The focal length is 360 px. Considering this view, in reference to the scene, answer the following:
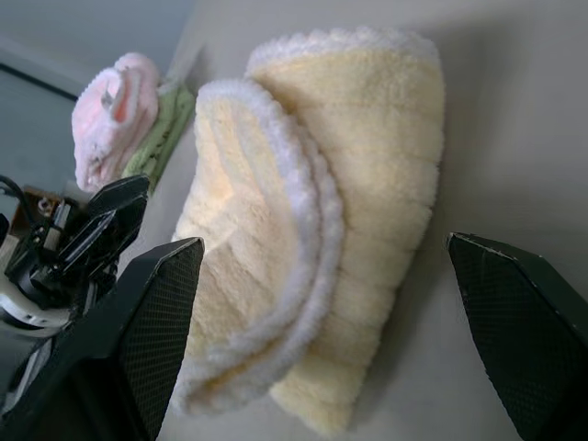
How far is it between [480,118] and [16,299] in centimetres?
26.6

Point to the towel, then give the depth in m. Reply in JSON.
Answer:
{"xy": [367, 175], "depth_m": 0.097}

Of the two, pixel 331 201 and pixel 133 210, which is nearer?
pixel 331 201

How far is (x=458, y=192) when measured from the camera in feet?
0.324

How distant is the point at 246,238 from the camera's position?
12.3 cm

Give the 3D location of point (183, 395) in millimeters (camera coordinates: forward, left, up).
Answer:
(92, 27, -45)

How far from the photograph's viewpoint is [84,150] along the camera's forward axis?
0.439 meters

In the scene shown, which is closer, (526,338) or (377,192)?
(526,338)

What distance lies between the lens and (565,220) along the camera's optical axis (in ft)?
0.265

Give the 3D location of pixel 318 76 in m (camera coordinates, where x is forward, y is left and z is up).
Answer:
(0.099, -0.008, 0.039)

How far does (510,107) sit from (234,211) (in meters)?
0.092

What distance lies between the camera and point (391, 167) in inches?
3.75

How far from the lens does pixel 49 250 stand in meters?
0.225

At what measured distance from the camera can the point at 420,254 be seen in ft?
0.339

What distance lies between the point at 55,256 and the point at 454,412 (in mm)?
234

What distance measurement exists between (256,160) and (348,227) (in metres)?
0.034

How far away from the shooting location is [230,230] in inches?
5.35

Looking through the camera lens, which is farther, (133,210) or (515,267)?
(133,210)
